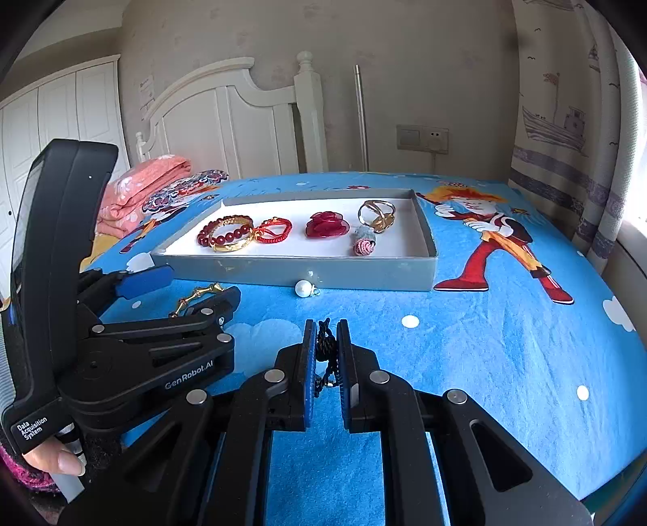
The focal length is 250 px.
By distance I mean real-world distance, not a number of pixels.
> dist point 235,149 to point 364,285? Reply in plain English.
The real-world distance between point 235,149 and point 364,285 is approximately 107.0 centimetres.
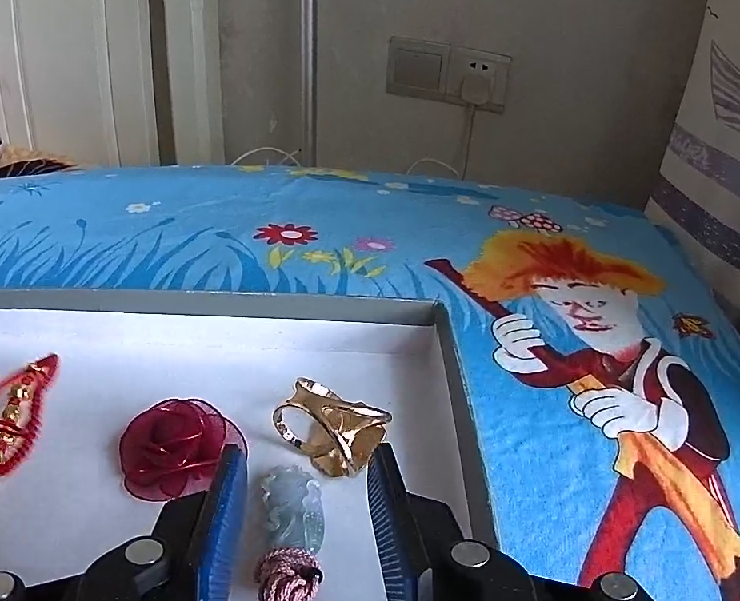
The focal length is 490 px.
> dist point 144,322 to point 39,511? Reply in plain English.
The real-world distance between point 144,322 and point 39,511 is approximately 10.2 centimetres.
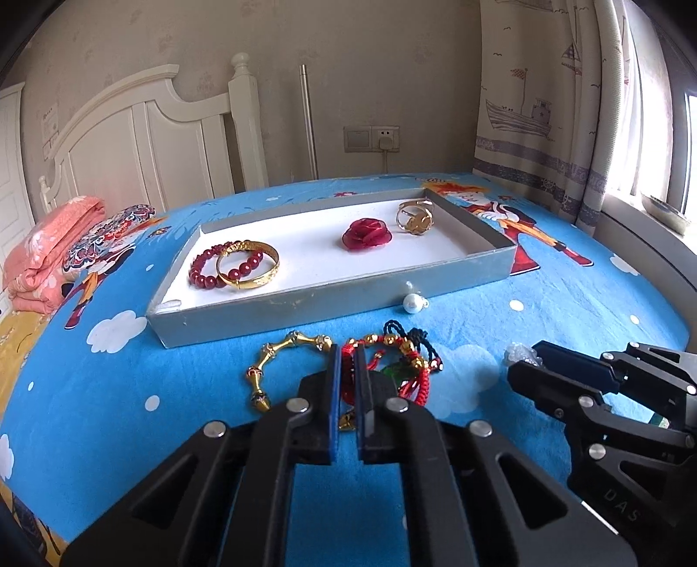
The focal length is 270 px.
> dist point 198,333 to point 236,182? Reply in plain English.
The real-world distance between point 198,333 and point 236,182 is approximately 79.4 centimetres.
